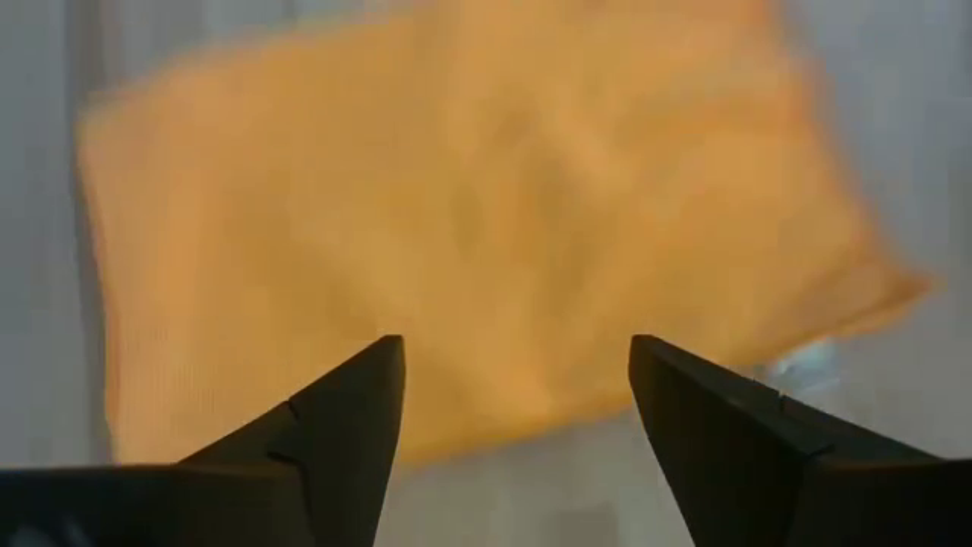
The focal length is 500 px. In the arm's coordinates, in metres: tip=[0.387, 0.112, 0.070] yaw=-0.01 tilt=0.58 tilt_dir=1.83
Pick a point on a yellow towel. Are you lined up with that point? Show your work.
Yellow towel: at (518, 181)
Where the gripper would land: (548, 363)
Error right in the image ≈ -0.011 m
Error up in the image ≈ 0.073 m
Image right, in the arm's axes = (cos(yaw), sin(yaw)) = (cos(-0.01), sin(-0.01)) = (1.000, -0.010)
Image up, in the arm's axes = (-sin(yaw), cos(yaw)) = (0.010, 1.000)
Move = error right · image right + error up · image up = -0.011 · (1.000, -0.010) + 0.073 · (0.010, 1.000) = (-0.010, 0.073) m
Target = tip + move = (0.387, 0.112) + (-0.010, 0.073) = (0.377, 0.185) m
Length of the move = √((-0.010)² + 0.073²) = 0.074 m
Lined up (within 0.02 m)? 0.074 ≥ 0.02, so no
